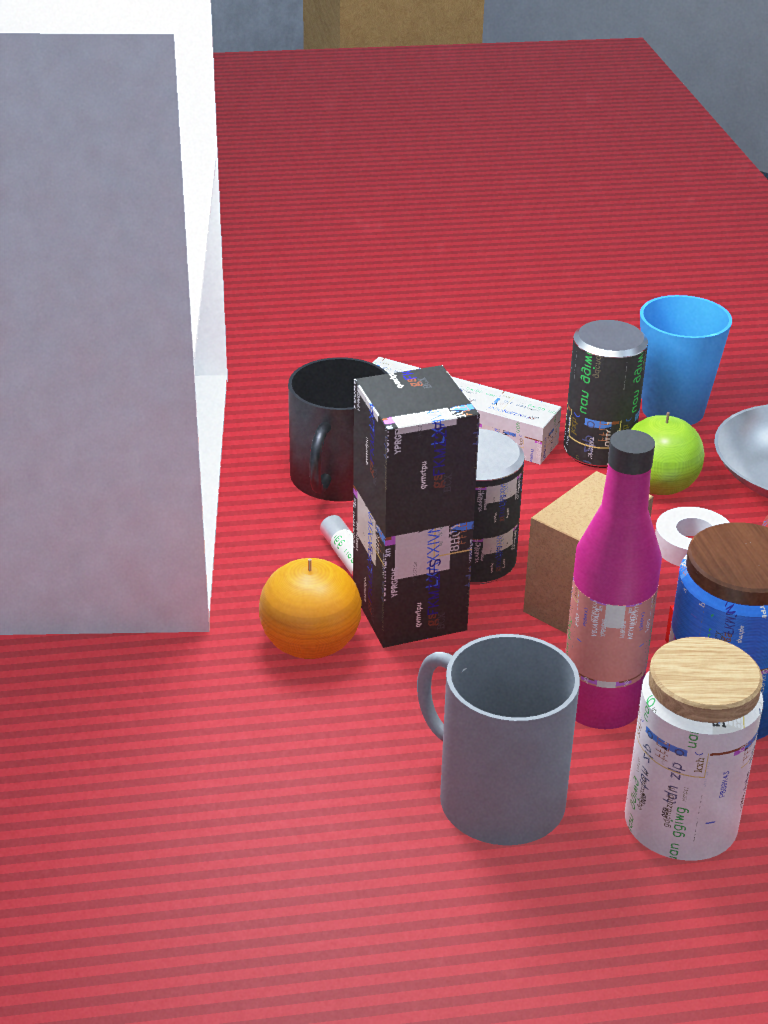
Distance of the can at <603, 388> from camera < 300 centimeters? (yes/no)

Yes

Distance of the mug at <324, 427> from camera < 300 centimeters? (yes/no)

Yes

Distance of the bottle at <615, 589> from camera < 200 centimeters? (yes/no)

Yes

Distance of the jar at <693, 748> from camera < 80 centimeters? (yes/no)

No

